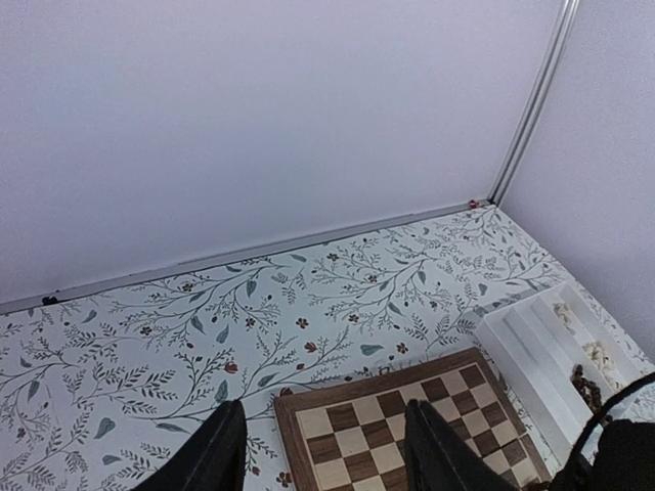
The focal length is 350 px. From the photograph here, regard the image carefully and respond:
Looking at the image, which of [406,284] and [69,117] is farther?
[406,284]

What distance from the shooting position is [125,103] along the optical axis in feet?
1.119

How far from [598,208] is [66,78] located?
0.956m

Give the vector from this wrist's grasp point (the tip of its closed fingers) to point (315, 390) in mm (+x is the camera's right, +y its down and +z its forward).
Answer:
(-10, 117, 275)

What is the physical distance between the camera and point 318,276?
53.8 cm

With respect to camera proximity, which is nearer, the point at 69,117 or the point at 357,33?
the point at 69,117

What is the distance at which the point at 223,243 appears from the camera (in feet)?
1.815

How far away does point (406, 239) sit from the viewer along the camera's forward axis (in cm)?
64.4

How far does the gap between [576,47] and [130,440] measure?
41.10 inches

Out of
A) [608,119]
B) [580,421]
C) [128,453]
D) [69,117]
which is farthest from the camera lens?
[608,119]

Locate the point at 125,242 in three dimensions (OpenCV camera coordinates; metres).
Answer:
(-0.293, 0.003, 0.457)

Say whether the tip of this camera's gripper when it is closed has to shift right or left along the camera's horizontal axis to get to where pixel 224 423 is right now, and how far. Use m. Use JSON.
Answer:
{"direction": "left", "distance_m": 0.026}

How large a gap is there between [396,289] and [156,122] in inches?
16.68

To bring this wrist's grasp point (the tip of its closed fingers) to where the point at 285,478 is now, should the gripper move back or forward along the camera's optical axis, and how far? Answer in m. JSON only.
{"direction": "forward", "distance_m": 0.212}

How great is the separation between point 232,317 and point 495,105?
0.656 meters

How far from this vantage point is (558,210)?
2.311ft

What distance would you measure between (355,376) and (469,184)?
0.570 m

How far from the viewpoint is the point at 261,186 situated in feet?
1.699

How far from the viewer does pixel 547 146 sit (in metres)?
0.700

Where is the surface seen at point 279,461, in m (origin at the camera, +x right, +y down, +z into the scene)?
(-0.048, 0.236, 0.319)

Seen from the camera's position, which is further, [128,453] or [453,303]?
[453,303]

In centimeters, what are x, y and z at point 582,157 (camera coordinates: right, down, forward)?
(57.9, -18.7, 62.0)

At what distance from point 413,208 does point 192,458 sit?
71.8 cm

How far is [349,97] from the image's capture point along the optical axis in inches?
19.10

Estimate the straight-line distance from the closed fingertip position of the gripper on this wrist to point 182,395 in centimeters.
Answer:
33.6

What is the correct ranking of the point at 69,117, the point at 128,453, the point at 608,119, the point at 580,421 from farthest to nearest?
the point at 608,119 > the point at 580,421 > the point at 69,117 > the point at 128,453

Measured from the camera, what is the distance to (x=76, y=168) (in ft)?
1.163
